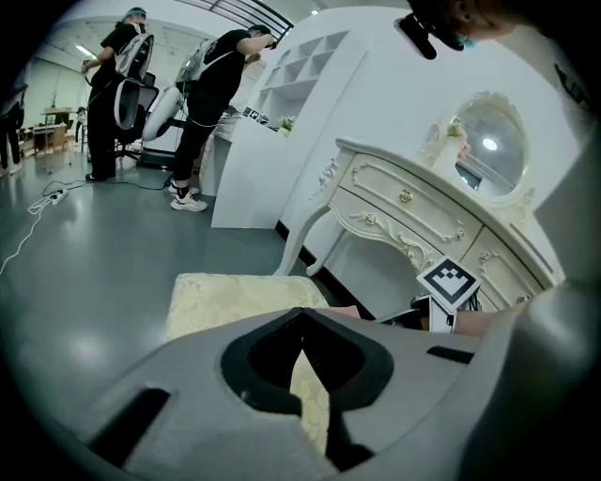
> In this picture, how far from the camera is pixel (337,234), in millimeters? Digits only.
807
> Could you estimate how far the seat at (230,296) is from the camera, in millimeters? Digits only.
171
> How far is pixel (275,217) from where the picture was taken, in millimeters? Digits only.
1260
